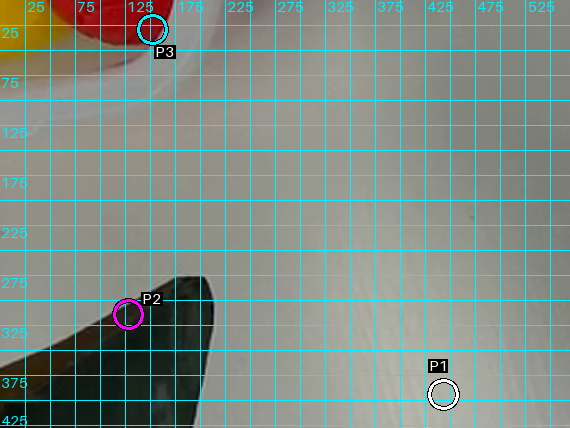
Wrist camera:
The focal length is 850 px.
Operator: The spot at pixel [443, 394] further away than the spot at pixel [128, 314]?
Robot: Yep
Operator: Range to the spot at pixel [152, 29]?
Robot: About 30.4 cm.
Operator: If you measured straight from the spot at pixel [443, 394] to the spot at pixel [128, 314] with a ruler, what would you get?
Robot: The distance is about 21.9 cm.
